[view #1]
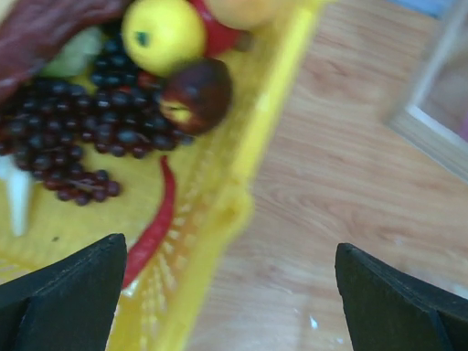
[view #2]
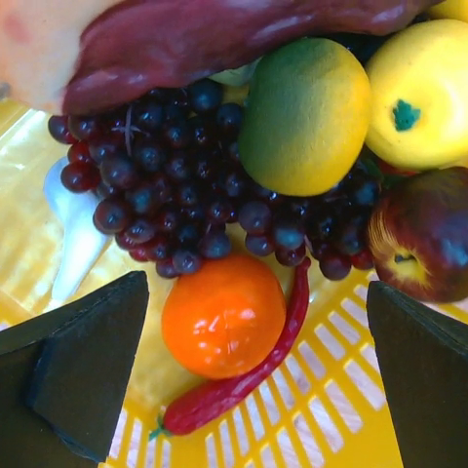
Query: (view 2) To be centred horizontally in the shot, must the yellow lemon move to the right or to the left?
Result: left
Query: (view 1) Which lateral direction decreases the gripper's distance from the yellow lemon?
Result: left
